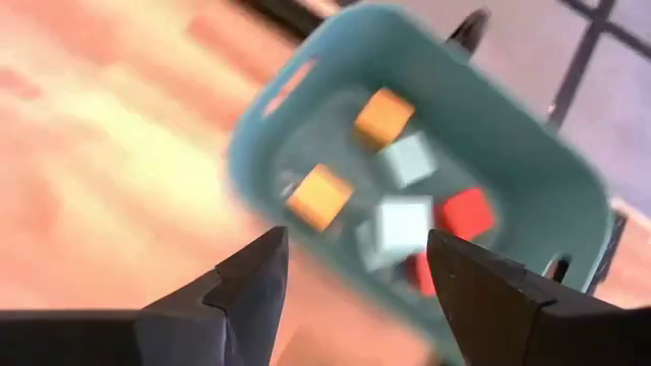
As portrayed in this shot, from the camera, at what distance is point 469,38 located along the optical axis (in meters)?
0.264

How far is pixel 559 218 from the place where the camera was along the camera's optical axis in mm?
209

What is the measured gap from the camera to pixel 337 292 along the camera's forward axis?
23.0 centimetres

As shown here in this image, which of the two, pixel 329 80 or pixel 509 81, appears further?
pixel 509 81

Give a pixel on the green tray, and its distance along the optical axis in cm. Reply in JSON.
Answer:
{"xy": [510, 153], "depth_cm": 21.9}

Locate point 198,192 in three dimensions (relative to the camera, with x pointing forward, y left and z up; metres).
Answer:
(0.228, 0.091, -0.005)

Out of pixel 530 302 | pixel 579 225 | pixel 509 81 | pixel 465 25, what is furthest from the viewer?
pixel 509 81

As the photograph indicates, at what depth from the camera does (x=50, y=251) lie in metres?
0.211

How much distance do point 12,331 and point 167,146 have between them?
216 mm

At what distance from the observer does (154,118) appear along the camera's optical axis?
0.231 metres

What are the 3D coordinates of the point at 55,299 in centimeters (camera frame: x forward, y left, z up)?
(20.7, 17.5, -7.2)

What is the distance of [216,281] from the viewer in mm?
68

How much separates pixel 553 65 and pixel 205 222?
1.146ft

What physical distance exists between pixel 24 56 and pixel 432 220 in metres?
0.310

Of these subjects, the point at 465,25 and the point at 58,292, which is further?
the point at 465,25

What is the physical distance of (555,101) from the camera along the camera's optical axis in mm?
312

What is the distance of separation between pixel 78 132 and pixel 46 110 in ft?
0.087

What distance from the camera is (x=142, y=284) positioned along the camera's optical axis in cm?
21.5
